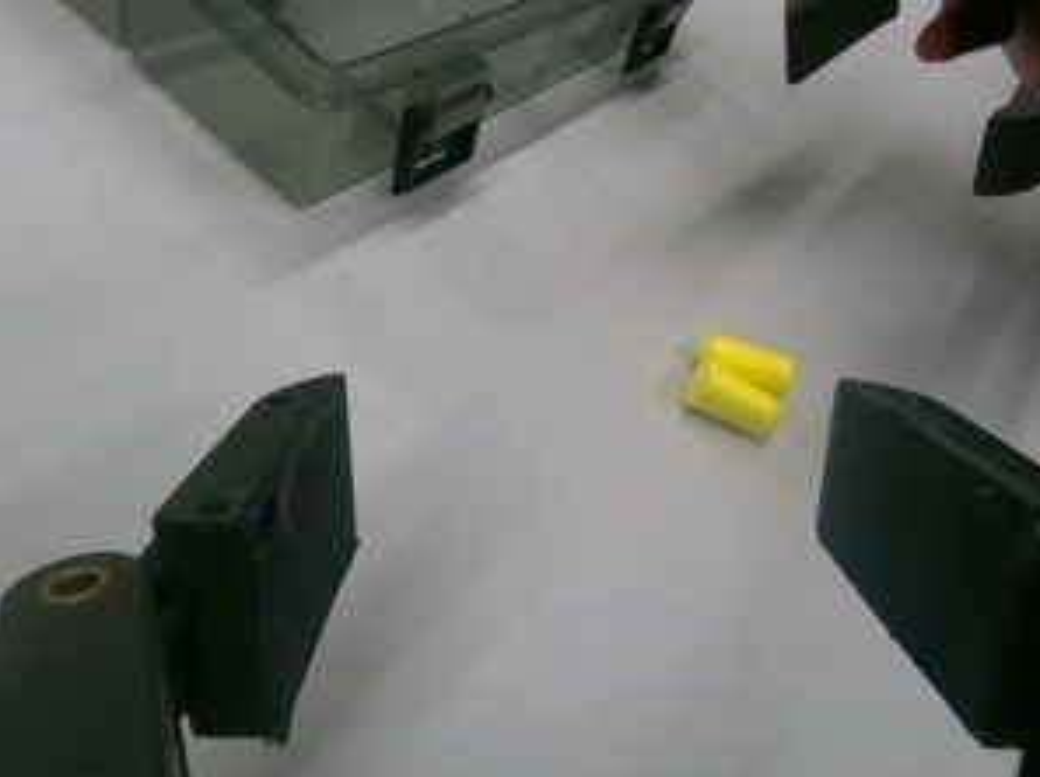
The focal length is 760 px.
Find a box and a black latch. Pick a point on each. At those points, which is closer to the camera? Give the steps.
Box: at (344, 89), depth: about 15.5 cm
Black latch: at (446, 96), depth: about 17.8 cm
Compare the depths: 15.5 < 17.8
Answer: box
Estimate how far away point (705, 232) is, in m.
0.238
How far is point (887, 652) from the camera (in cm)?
17.8
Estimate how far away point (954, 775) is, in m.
0.167
